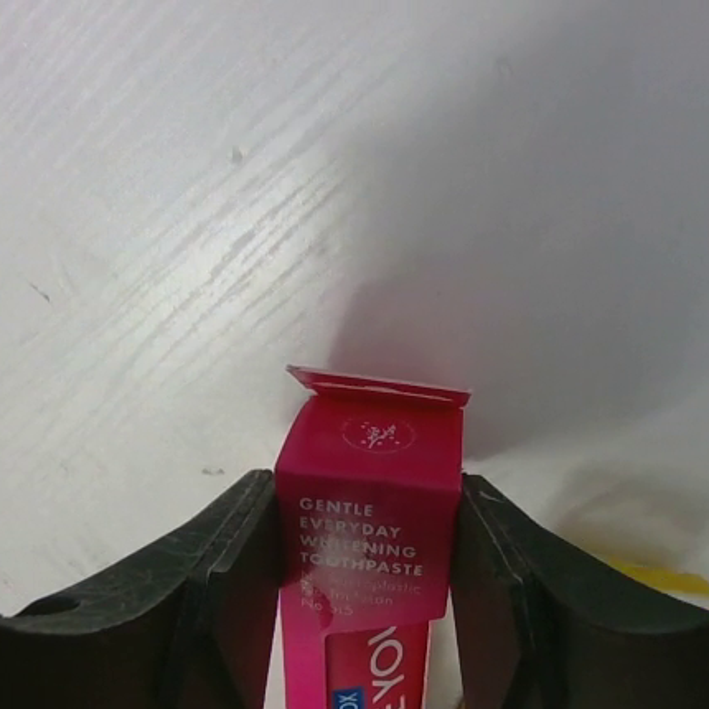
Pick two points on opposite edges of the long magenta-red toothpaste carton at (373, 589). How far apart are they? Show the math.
Actual size ~ 3.2 cm
Endpoints: (285, 578), (445, 598)
Size in pixels = sqrt((445 - 285)**2 + (598 - 578)**2) = 161 px
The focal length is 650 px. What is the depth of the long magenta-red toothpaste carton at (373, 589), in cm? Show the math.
Depth = focal length * actual size / size in pixels = 650 * 3.2 / 161 = 12.9 cm
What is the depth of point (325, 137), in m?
0.128
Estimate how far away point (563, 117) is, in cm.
12.1
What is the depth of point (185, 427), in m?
0.162
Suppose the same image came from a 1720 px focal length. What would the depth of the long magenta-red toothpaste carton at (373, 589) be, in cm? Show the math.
Depth = focal length * actual size / size in pixels = 1720 * 3.2 / 161 = 34.2 cm
